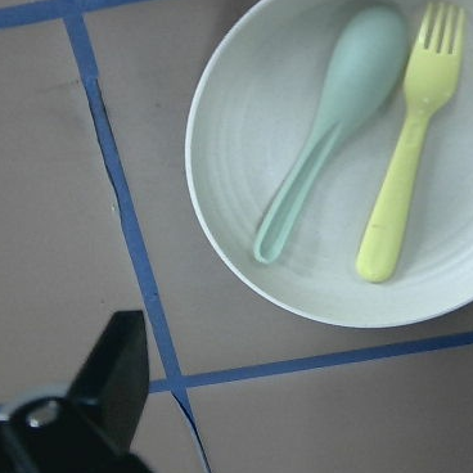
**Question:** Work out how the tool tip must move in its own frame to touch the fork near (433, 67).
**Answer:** 6.0 cm right / 6.3 cm up / 15.8 cm forward

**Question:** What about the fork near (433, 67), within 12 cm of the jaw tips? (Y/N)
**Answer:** N

